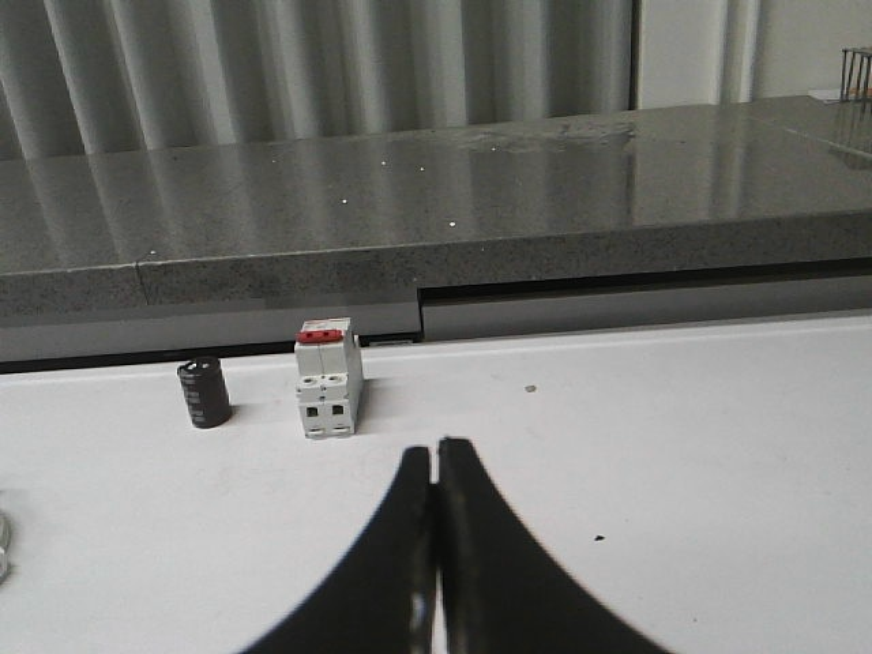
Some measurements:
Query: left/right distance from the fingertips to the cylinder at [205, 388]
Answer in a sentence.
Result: The lateral offset of the cylinder at [205, 388] from the gripper fingertips is 6.7 in left.
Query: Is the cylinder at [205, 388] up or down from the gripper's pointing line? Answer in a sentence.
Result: For pointing at the cylinder at [205, 388], the required vertical shift in the gripper frame is down.
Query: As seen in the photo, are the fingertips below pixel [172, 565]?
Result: No.
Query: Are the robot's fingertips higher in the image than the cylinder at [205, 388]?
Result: No.
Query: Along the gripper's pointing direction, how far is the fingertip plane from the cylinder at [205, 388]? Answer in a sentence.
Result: Measured along the approach axis, the fingertips are short of the cylinder at [205, 388] by 13.3 in.
